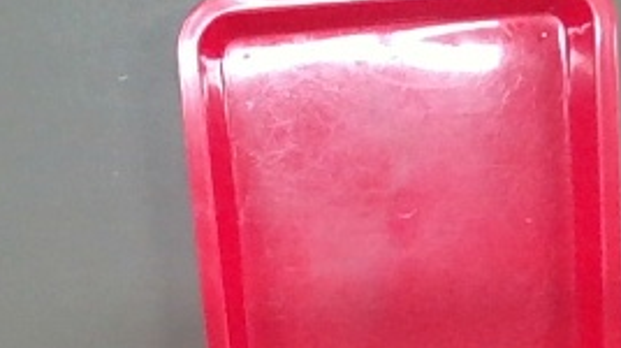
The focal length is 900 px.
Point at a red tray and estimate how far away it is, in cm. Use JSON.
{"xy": [406, 138], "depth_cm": 57.3}
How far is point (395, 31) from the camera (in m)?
0.561
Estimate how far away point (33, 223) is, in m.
0.585
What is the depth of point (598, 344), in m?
0.580
